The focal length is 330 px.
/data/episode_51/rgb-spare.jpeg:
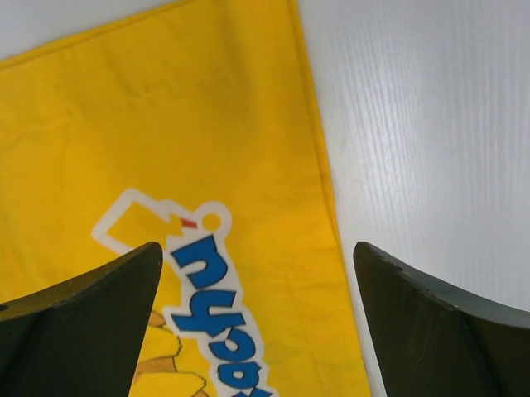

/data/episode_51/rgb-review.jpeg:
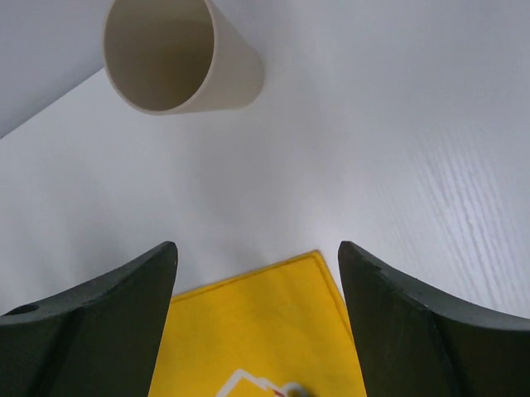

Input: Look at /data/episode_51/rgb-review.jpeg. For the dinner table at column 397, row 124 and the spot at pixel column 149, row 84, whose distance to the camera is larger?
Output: The dinner table at column 397, row 124
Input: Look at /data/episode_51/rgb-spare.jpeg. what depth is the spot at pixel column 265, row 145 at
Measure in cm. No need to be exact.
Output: 22 centimetres
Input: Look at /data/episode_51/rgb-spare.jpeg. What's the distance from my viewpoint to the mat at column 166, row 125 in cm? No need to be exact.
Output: 22 centimetres
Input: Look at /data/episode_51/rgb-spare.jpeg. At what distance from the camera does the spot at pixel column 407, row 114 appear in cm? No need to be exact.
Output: 21 centimetres
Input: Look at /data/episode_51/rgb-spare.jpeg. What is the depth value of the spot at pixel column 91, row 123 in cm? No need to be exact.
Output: 22 centimetres
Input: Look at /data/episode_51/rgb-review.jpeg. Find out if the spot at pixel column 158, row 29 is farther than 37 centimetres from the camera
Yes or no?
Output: No
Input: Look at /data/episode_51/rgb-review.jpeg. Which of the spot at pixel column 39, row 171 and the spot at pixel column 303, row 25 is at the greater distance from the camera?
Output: The spot at pixel column 39, row 171
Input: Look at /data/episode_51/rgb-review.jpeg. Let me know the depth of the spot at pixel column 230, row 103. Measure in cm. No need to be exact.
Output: 27 centimetres
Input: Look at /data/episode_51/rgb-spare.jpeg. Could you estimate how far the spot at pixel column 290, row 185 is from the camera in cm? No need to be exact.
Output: 23 centimetres
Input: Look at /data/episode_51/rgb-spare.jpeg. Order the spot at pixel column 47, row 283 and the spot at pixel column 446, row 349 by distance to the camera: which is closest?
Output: The spot at pixel column 446, row 349
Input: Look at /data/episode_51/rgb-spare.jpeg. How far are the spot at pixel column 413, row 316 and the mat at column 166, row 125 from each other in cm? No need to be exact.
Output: 19 centimetres
